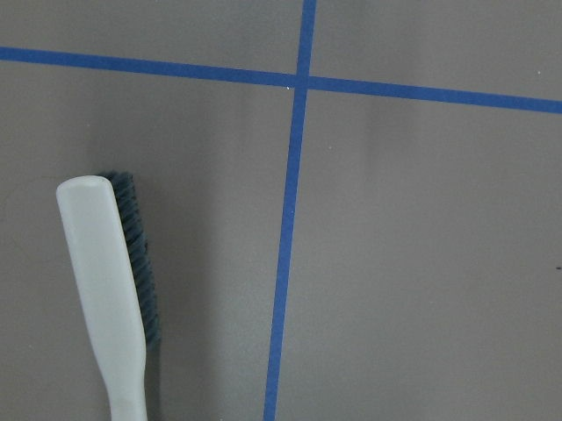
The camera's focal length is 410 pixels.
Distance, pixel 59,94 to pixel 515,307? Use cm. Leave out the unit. 40.8
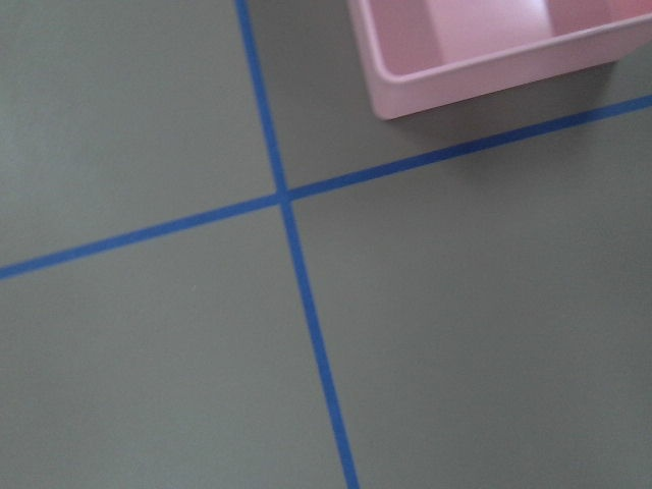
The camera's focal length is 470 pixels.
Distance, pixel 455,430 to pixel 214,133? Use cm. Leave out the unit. 32.8
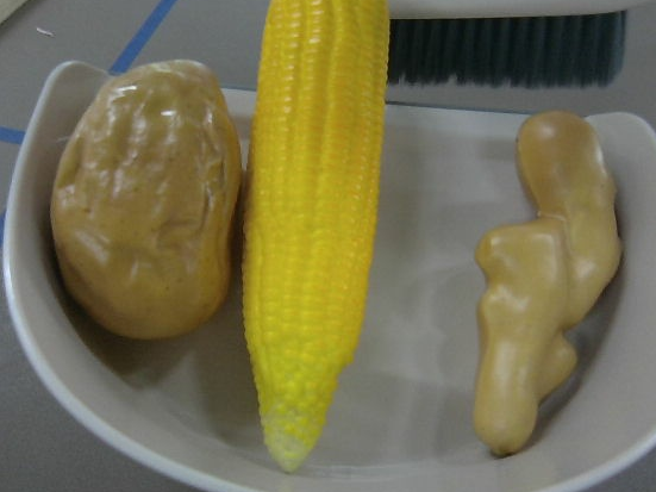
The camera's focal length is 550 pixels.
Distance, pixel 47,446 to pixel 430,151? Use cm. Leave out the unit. 21.5
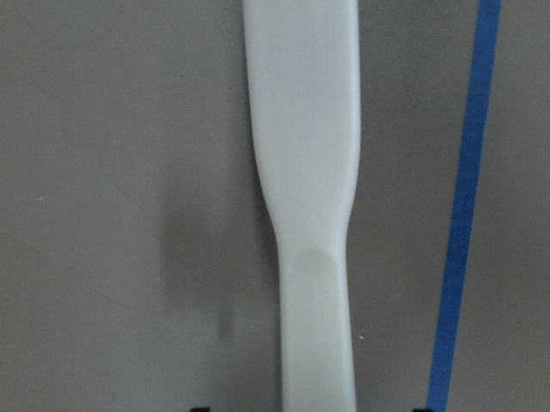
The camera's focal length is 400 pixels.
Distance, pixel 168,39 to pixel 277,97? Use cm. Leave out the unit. 6.4
